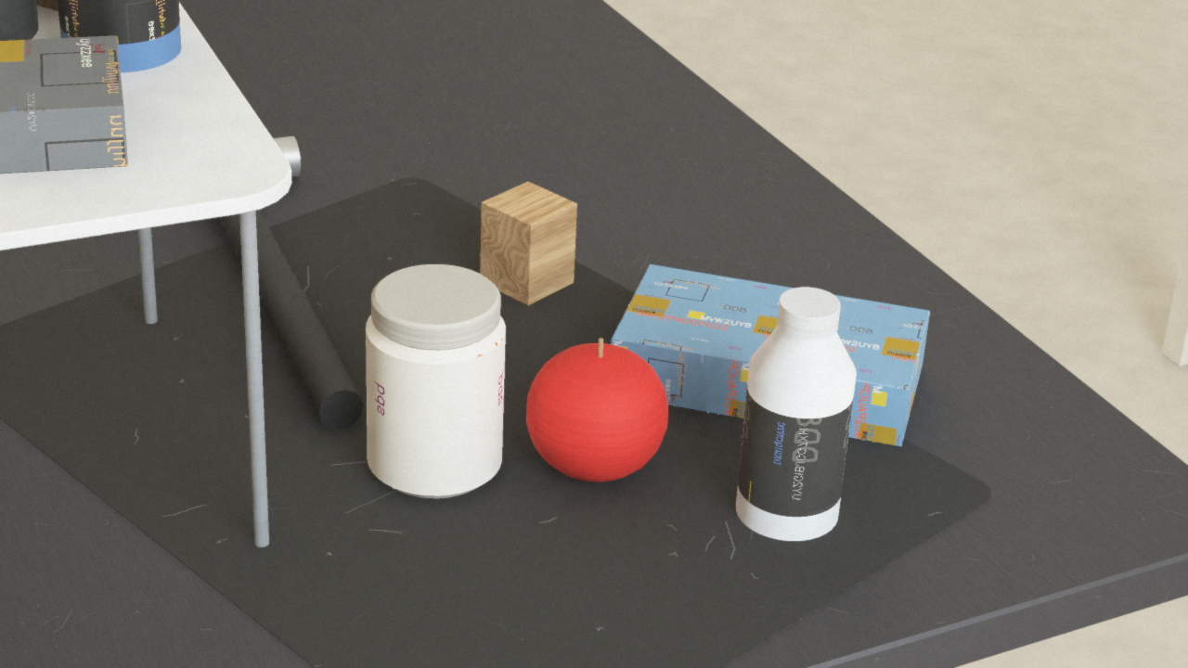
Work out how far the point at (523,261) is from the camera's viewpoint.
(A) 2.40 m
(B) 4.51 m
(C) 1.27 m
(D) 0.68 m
(C)
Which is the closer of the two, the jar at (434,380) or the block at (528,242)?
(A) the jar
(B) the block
(A)
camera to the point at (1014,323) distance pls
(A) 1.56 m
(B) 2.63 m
(B)
